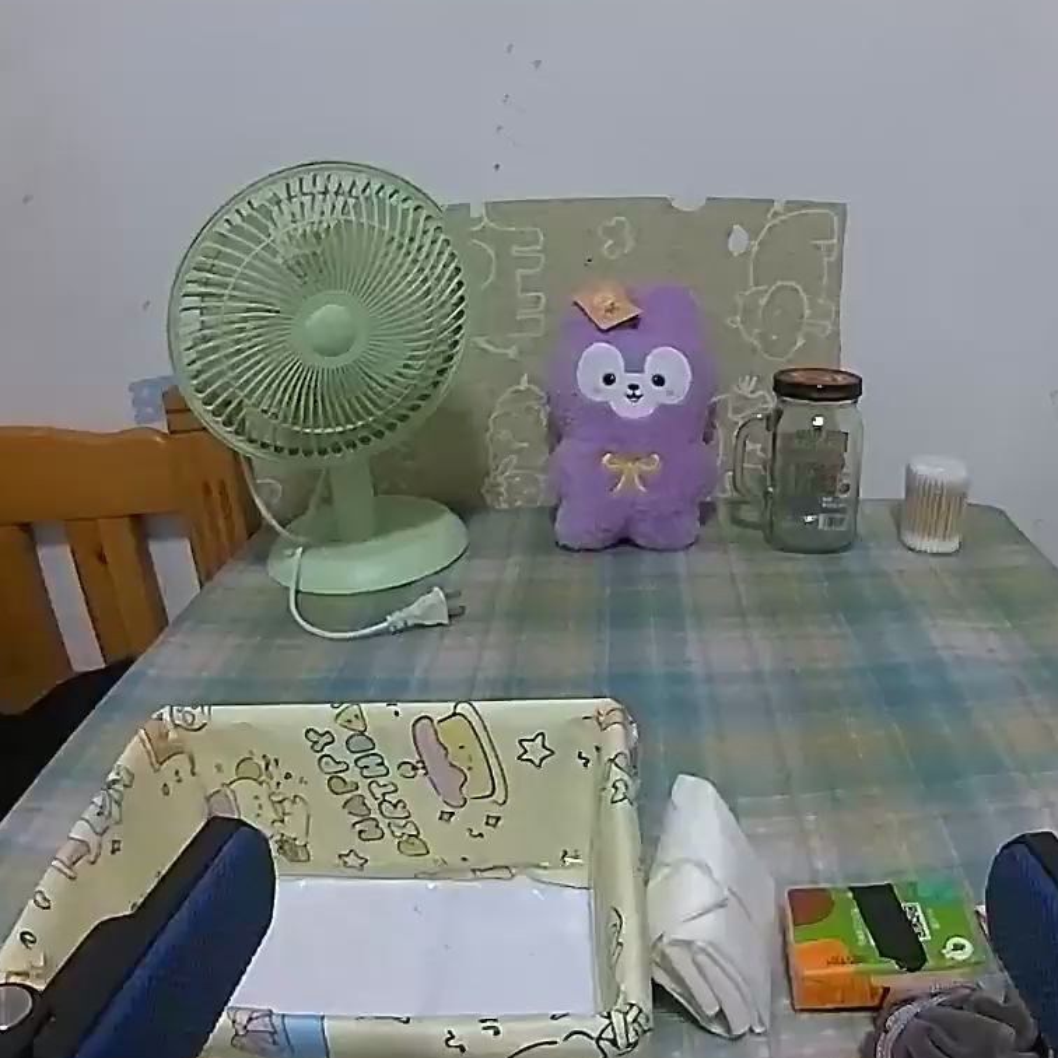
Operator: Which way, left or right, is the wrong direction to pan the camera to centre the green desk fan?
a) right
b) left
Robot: a) right
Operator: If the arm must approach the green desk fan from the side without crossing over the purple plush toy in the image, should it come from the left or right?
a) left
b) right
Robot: a) left
